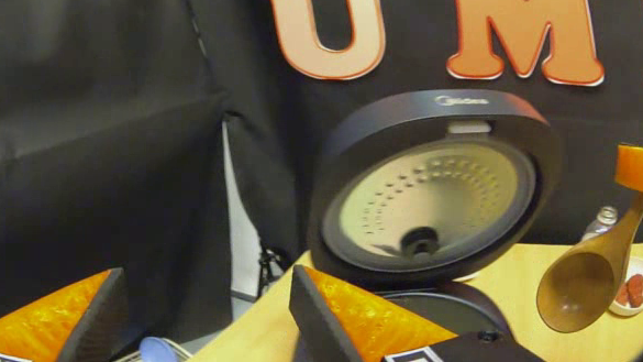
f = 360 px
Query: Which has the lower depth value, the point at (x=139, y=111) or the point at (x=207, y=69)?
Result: the point at (x=139, y=111)
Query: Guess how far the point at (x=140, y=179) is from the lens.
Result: 28.9 in
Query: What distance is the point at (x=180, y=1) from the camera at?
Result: 32.8 in
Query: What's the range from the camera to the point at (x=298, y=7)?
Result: 31.2 in
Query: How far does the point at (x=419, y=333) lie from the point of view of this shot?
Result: 4.2 in
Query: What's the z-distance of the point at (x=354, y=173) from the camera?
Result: 10.8 in
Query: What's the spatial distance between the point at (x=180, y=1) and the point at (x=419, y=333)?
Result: 41.7 in
